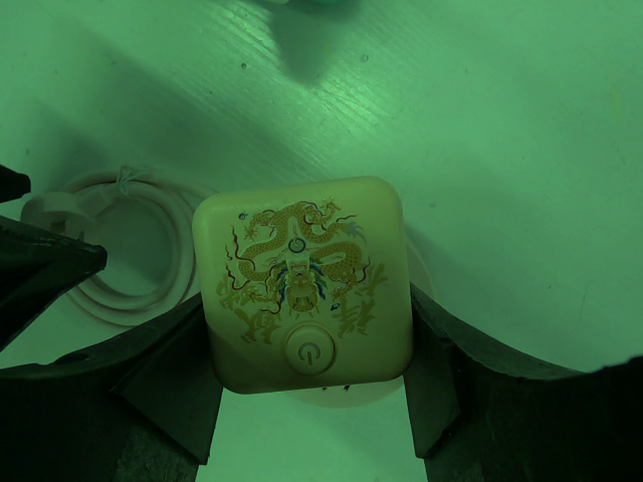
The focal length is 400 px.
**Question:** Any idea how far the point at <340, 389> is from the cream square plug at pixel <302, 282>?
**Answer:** Around 0.109 m.

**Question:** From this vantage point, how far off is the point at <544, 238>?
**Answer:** Around 0.199 m.

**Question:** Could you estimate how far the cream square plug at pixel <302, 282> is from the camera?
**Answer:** Around 0.102 m.

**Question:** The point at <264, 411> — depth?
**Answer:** Around 0.235 m.

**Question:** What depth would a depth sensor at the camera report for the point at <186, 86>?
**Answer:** Around 0.213 m.

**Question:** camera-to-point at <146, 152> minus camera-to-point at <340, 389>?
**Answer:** Around 0.030 m.

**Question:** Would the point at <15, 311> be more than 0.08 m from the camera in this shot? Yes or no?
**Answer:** Yes.

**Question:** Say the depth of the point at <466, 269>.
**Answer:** Around 0.206 m.

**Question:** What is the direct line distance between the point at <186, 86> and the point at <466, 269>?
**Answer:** Around 0.180 m.

